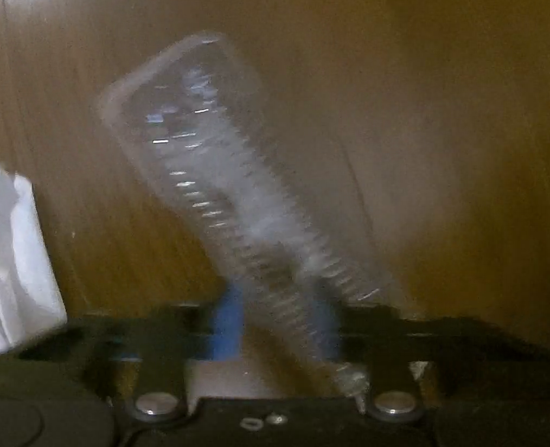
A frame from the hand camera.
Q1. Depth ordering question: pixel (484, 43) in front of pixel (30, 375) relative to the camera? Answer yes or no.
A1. no

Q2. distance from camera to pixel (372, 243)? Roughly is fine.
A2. approx. 22 centimetres

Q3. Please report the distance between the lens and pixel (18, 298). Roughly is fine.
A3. approx. 16 centimetres

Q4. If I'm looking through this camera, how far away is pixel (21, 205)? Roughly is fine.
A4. approx. 18 centimetres

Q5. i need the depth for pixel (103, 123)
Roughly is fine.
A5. approx. 19 centimetres

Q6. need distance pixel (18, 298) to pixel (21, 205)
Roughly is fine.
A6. approx. 5 centimetres

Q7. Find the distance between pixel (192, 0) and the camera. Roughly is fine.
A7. approx. 19 centimetres

